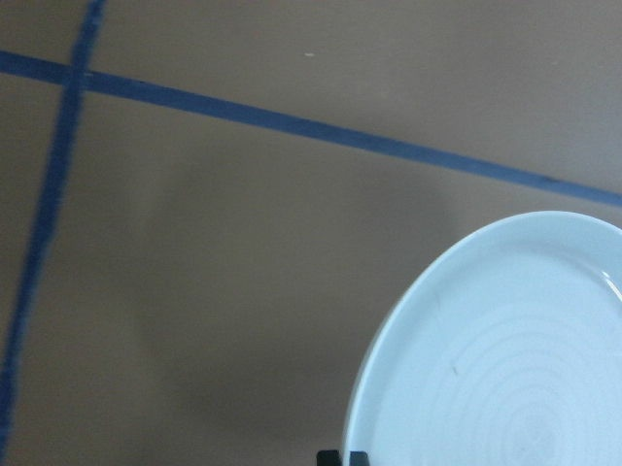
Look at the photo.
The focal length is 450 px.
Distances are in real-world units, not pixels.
The estimated distance from the spot at pixel x=499, y=48 to the spot at pixel x=15, y=98 is 28.1 cm.
distance from the spot at pixel x=58, y=385 to the spot at pixel x=110, y=86 is roughly 14.2 cm
The spot at pixel x=37, y=378 lies at roughly 20.4 cm from the camera.
The distance between the lens and the spot at pixel x=15, y=98 is 20.2 cm.
Between the spot at pixel x=388, y=429 and the spot at pixel x=499, y=48, the object deeper in the scene is the spot at pixel x=499, y=48.
